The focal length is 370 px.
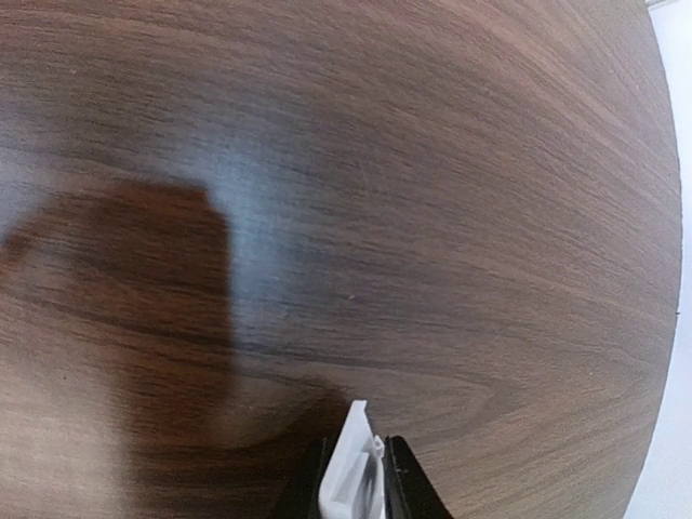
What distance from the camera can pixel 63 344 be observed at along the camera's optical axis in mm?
67

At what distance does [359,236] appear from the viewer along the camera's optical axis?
10.0cm

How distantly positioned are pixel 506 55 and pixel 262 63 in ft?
0.339

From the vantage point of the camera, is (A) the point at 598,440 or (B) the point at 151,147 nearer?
(B) the point at 151,147

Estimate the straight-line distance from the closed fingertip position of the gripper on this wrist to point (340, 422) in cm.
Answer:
1.1

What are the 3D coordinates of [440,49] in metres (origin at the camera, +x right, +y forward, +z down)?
(0.032, 0.113, -0.074)

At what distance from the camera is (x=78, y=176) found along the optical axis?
69 mm

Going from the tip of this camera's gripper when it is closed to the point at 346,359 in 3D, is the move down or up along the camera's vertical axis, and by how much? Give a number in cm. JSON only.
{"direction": "up", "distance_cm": 2.6}

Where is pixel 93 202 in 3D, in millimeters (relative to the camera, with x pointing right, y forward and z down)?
(-60, 71, -13)

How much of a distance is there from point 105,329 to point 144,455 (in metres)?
0.034

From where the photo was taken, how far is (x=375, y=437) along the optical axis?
0.100 metres

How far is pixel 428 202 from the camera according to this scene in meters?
0.110

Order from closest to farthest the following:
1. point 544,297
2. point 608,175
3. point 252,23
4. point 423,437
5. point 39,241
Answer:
point 39,241 → point 252,23 → point 423,437 → point 544,297 → point 608,175

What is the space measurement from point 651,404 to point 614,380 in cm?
10.9

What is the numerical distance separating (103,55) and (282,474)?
123 mm

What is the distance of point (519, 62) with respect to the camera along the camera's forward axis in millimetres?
132

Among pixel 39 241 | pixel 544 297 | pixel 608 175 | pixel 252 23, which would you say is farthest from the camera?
pixel 608 175

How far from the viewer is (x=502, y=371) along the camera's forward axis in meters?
0.125

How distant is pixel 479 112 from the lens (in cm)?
12.0

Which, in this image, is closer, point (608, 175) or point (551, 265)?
point (551, 265)

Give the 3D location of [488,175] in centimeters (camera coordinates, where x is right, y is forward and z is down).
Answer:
(4.8, 12.1, -2.9)

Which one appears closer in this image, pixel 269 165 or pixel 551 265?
pixel 269 165

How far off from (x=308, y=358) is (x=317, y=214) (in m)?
0.038

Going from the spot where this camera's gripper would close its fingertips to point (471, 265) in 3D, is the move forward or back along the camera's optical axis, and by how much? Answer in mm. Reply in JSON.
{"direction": "forward", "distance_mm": 25}

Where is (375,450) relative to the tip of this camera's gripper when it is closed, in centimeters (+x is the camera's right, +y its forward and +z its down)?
(0.5, 0.4, 0.1)

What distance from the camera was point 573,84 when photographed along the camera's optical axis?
0.499 ft

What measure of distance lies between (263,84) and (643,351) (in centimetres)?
27.4
